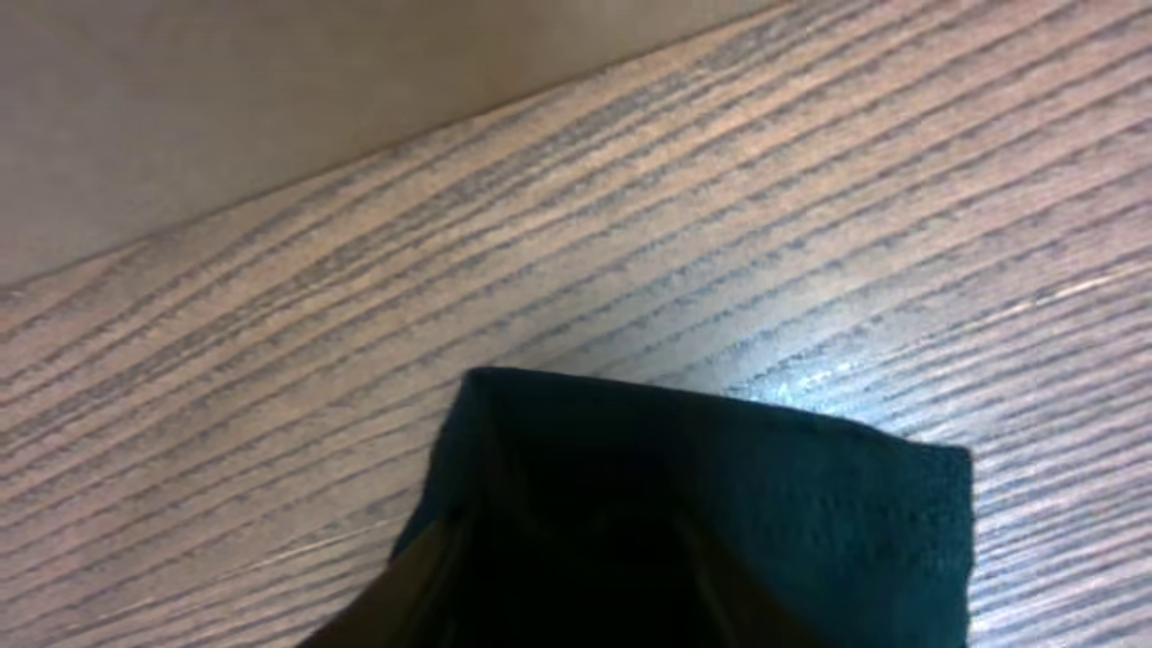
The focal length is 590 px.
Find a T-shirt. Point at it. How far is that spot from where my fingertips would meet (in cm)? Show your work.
Where the fingertips would meet: at (572, 532), depth: about 9.5 cm
T-shirt: at (810, 522), depth: about 10.0 cm
Forward = object depth - fingertip depth = 10.0 - 9.5 = 0.5 cm
Right of the fingertips: about 4.1 cm
Down from the fingertips: about 0.0 cm
Total distance = sqrt(forward^2 + right^2 + down^2) = sqrt(0.5^2 + 4.1^2 + 0.0^2) = 4.1 cm
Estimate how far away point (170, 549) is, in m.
0.121
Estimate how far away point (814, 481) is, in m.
0.102
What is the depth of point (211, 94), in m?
0.106
